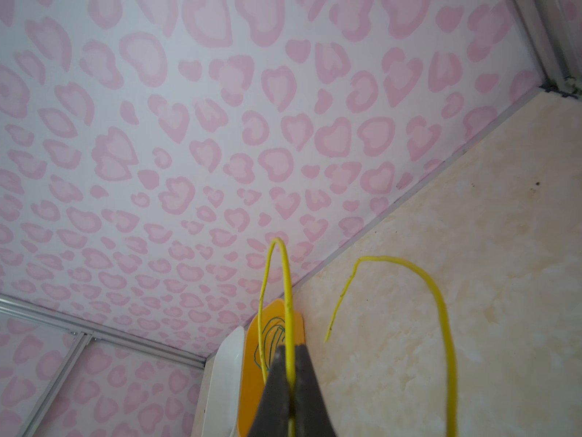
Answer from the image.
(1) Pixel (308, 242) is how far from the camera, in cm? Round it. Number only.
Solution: 61
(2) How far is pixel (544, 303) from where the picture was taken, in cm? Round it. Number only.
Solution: 27
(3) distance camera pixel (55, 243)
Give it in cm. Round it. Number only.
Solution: 60
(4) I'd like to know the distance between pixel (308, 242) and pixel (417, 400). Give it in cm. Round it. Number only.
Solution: 36
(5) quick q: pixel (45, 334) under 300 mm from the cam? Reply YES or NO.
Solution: NO
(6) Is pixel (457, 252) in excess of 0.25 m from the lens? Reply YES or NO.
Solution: YES
